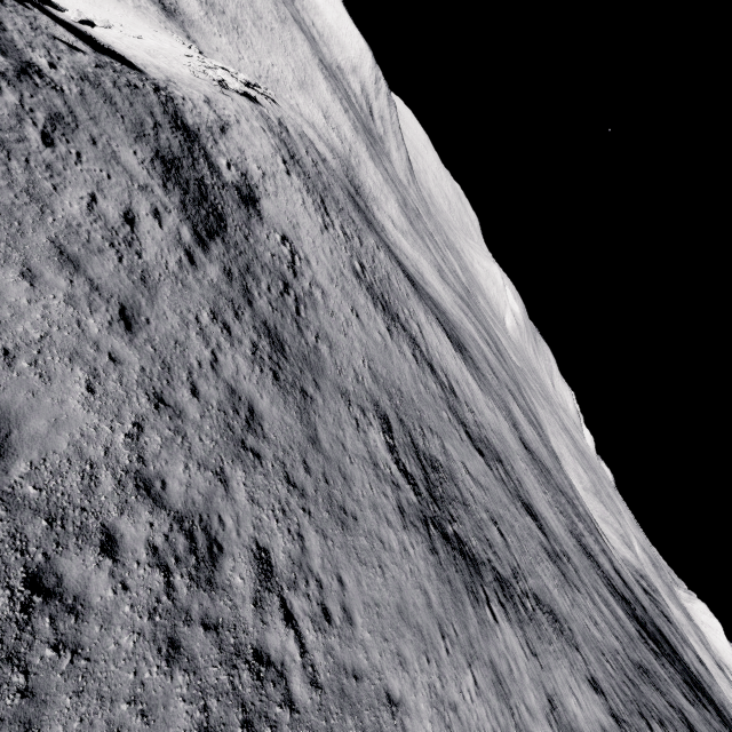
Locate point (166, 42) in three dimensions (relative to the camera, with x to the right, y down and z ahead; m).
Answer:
(-21.74, -35.20, 39.88)

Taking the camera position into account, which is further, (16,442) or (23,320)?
(23,320)

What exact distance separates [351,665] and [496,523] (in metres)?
16.9

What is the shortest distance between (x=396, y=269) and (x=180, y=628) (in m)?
40.1

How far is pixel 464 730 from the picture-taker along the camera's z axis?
10.4m

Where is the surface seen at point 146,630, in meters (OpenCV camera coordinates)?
(-3.56, 4.31, 5.95)

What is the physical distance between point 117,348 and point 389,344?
737 inches

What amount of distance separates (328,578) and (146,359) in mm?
7229

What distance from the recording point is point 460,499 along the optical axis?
20.3 meters

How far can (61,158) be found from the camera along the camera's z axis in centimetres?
1009

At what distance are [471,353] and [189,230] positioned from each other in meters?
53.1

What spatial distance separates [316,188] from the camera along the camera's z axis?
103 feet

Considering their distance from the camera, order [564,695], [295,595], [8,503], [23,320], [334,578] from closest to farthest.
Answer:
[8,503]
[23,320]
[295,595]
[334,578]
[564,695]

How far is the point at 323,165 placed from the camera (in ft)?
128

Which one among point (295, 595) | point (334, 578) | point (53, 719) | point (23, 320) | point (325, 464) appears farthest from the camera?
point (325, 464)

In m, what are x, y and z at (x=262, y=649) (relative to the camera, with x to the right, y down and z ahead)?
(-2.05, 5.61, 7.25)

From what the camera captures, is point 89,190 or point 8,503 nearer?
point 8,503

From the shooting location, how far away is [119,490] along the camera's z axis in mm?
6840

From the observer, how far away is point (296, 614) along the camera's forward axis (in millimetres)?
8281

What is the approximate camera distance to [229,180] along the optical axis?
18109 mm

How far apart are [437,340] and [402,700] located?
3409cm

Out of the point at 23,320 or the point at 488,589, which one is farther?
the point at 488,589

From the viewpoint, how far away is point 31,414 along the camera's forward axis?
6.38 m
